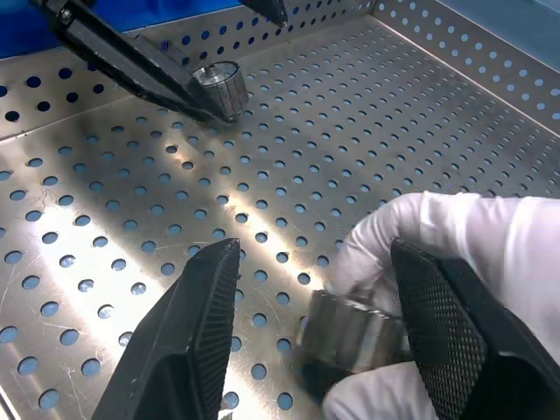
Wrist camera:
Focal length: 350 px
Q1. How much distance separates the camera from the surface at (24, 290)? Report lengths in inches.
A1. 5.9 inches.

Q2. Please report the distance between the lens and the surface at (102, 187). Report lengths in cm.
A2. 18.8 centimeters.

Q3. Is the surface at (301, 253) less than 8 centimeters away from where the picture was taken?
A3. No.

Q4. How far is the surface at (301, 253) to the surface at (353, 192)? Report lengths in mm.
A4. 63 millimeters.

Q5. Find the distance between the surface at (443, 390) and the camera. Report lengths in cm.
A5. 7.2 centimeters.

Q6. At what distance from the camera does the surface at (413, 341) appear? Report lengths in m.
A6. 0.090 meters.

